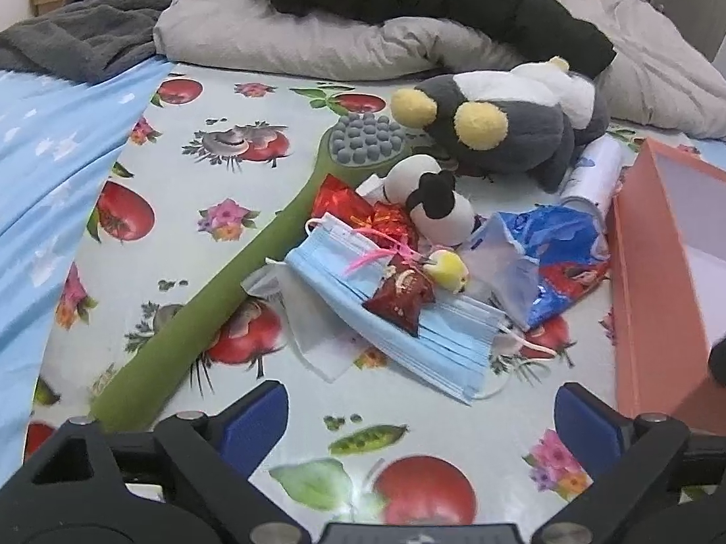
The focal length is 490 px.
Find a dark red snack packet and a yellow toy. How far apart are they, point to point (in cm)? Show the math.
Dark red snack packet: pixel (403, 291), depth ≈ 37.9 cm
Yellow toy: pixel (443, 267), depth ≈ 39.8 cm
Difference across the image ≈ 3.7 cm
Depth difference = 39.8 - 37.9 = 1.9 cm
Total distance = √(difference across the image² + depth difference²) = √(3.7² + 1.9²) = 4.2 cm
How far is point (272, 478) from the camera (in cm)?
28.5
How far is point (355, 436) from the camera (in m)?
0.321
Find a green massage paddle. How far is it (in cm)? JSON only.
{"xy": [144, 385], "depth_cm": 28.2}
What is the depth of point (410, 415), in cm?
34.3
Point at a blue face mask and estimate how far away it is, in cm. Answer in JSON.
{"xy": [447, 356], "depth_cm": 38.3}
